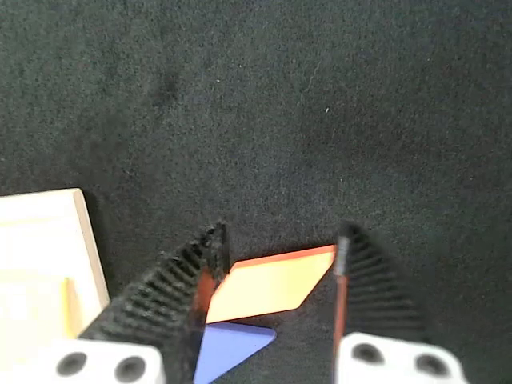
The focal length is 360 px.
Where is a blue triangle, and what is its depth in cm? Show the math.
Pixel: (227, 348)
Edge pixels: (212, 324), (239, 364)
Size in the image = √((239 - 212)² + (364 - 324)²) = 48 px
Physical size ≈ 2.4 cm
Distance = focal length × physical size / size in the image = 360 × 2.4 / 48 = 18.0 cm
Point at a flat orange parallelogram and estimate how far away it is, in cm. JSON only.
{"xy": [267, 286], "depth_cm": 16.5}
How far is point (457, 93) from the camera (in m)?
0.149
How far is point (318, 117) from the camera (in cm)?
15.3
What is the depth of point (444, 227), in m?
0.162
